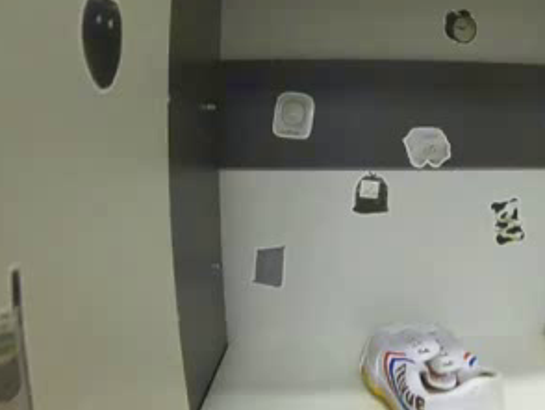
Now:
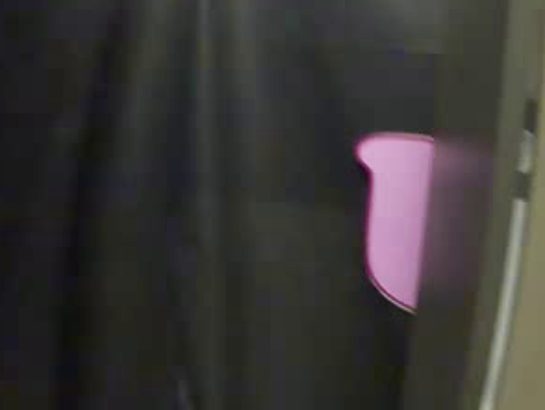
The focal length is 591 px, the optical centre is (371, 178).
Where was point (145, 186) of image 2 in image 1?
out of view
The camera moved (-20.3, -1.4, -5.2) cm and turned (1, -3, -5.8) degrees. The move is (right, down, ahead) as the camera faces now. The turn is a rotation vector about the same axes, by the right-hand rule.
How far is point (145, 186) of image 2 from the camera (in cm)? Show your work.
Same point in image 1: out of view, so can't triangulate
Estimated depth ≈ 81.3 cm
